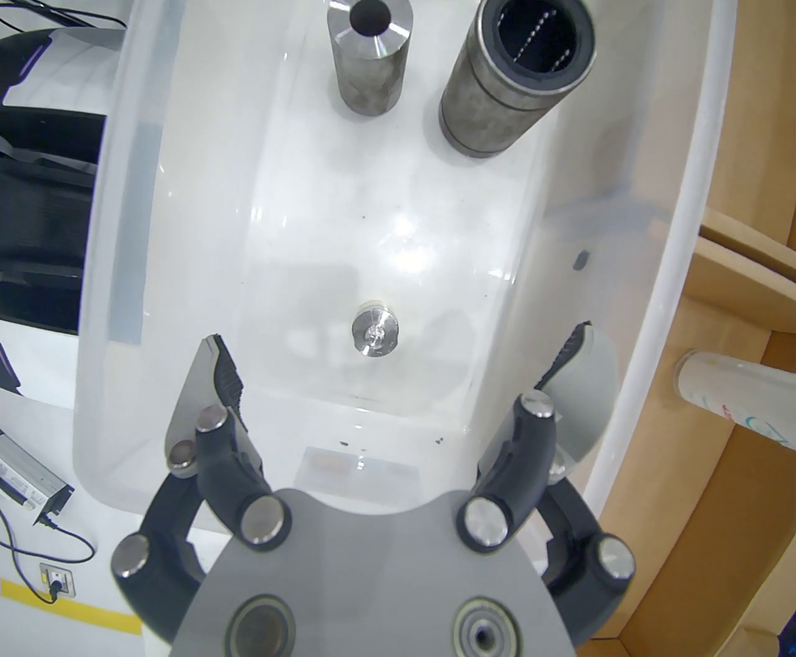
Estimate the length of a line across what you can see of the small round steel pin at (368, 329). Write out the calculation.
Actual size ≈ 2.4 cm
Opposite edges: (351, 329), (398, 329)
Size in the image = 398 - 351 = 47 px
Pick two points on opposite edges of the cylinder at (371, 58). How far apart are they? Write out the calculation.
Actual size ≈ 3.4 cm
Opposite edges: (333, 58), (406, 58)
Size in the image = 406 - 333 = 73 px
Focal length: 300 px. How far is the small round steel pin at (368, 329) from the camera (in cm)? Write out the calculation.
Depth = focal length · actual size / size in the image = 300 · 2.4 / 47 = 15.3 cm
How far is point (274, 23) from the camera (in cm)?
16.3
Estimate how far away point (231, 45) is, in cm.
13.4
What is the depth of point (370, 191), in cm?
18.2
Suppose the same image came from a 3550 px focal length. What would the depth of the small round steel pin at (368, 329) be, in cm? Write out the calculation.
Depth = focal length · actual size / size in the image = 3550 · 2.4 / 47 = 181.3 cm
